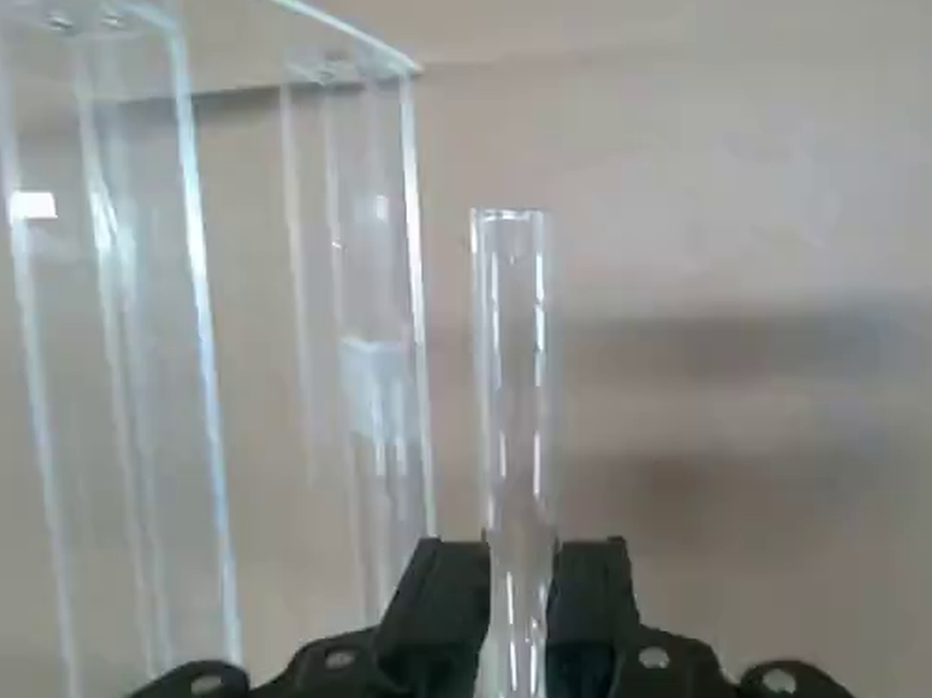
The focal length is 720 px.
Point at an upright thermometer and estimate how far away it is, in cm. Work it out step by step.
Position in the image: (515, 453)
Edge pixels: (482, 498), (551, 496)
Size in pixels = sqrt((551 - 482)^2 + (498 - 496)^2) = 69 px
Physical size ≈ 3.2 cm
Depth = focal length * physical size / size in pixels = 720 * 3.2 / 69 = 33.4 cm
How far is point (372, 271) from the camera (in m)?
0.34
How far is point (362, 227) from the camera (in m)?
0.34
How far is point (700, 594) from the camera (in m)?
0.33
